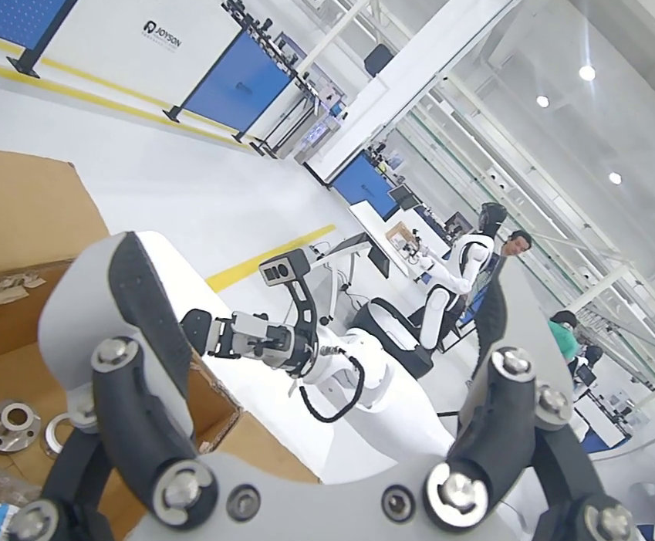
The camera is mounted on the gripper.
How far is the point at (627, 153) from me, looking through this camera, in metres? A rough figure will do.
7.75
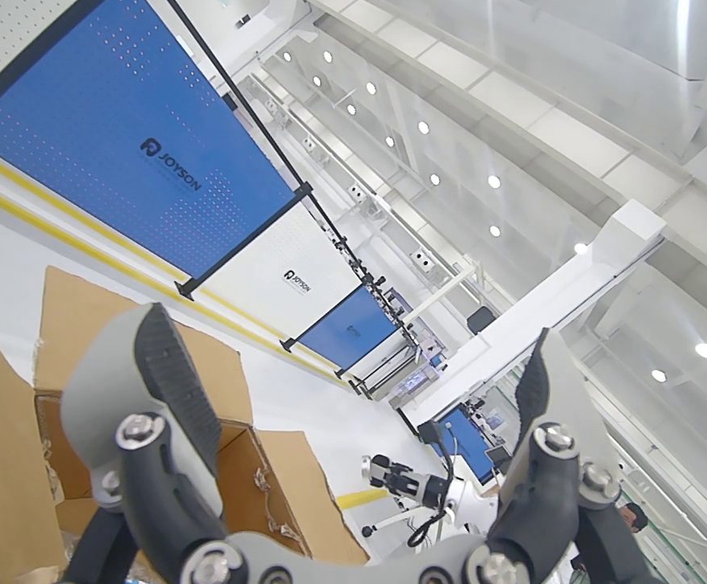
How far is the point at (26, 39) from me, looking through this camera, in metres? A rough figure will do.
1.49
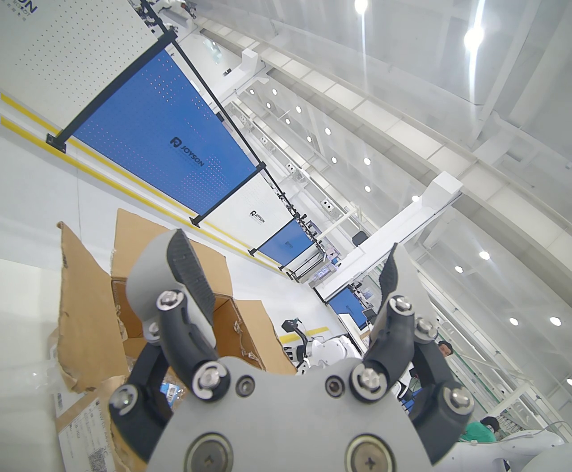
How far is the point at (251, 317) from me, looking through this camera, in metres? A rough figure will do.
0.57
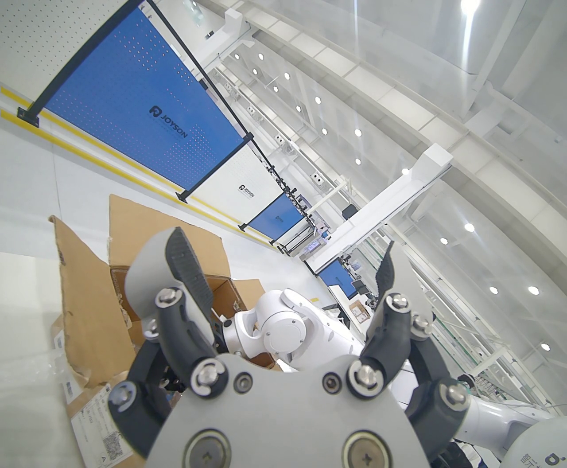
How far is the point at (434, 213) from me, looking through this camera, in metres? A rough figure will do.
8.55
